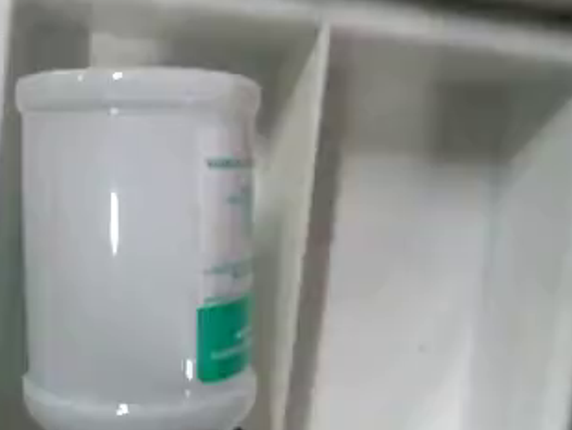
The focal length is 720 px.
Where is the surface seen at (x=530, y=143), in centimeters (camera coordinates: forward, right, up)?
(19.2, 6.1, 1.8)

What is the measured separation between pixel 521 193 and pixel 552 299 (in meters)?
0.031

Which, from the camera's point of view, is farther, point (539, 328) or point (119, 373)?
point (539, 328)

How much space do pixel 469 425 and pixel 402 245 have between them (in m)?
0.053

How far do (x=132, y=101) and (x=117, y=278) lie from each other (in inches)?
1.19

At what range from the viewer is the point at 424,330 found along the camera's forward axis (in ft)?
0.662

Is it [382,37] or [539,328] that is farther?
[539,328]

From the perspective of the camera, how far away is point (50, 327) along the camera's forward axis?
12.5 centimetres

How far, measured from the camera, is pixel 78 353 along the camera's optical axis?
12.3 centimetres

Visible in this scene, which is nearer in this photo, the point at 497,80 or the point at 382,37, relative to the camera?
the point at 382,37

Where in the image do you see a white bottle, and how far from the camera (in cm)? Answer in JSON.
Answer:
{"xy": [128, 223], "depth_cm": 12.0}

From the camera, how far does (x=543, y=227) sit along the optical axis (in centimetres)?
18.3

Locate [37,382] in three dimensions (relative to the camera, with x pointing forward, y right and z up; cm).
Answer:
(12.8, -4.6, -3.1)

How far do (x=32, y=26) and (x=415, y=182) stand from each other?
0.348 ft

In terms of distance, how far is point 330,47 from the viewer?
0.162 meters

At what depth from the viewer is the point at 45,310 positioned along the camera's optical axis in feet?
0.412

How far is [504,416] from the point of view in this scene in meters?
0.188

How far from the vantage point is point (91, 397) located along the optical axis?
0.402 feet
